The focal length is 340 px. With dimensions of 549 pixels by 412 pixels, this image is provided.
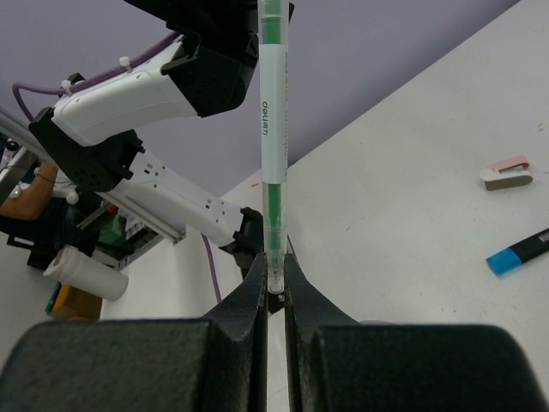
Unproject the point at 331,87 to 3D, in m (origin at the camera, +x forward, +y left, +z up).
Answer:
(0.779, -0.116, 0.285)

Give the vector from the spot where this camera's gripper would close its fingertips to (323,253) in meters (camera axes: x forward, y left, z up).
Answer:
(0.484, -0.081, -0.061)

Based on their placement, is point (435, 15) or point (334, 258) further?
point (435, 15)

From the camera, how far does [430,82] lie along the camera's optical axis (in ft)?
2.364

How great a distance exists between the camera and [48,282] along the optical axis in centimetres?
246.2

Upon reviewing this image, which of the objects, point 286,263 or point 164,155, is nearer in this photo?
point 286,263

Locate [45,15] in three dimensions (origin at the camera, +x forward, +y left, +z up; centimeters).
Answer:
(57.0, 40.2, 33.5)

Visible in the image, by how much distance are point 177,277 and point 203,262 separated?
0.277ft

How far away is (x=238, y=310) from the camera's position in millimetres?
85

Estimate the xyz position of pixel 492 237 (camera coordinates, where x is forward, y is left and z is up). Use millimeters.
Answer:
(479, -303, -37)

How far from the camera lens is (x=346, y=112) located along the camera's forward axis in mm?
832

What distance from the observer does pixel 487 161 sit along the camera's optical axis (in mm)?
546

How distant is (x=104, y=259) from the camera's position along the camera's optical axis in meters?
2.238

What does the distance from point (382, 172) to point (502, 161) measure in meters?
0.206

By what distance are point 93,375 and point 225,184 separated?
0.871 meters

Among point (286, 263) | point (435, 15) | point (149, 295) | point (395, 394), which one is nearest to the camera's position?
point (395, 394)

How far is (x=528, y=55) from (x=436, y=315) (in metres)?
0.517

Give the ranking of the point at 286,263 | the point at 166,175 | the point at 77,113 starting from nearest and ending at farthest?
the point at 286,263 → the point at 77,113 → the point at 166,175

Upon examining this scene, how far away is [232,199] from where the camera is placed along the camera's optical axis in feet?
2.882

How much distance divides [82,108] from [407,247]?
488 millimetres

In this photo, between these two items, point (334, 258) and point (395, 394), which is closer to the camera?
point (395, 394)

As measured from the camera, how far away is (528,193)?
48.3 centimetres

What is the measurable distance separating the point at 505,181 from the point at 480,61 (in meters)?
0.323

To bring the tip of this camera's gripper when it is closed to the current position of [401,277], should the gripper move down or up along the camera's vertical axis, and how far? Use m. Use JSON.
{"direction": "down", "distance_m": 0.085}

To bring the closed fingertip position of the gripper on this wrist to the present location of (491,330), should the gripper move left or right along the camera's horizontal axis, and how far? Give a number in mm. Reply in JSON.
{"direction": "right", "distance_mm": 22}

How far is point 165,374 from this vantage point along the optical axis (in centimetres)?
3.1

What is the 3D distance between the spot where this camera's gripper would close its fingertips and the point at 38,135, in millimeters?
380
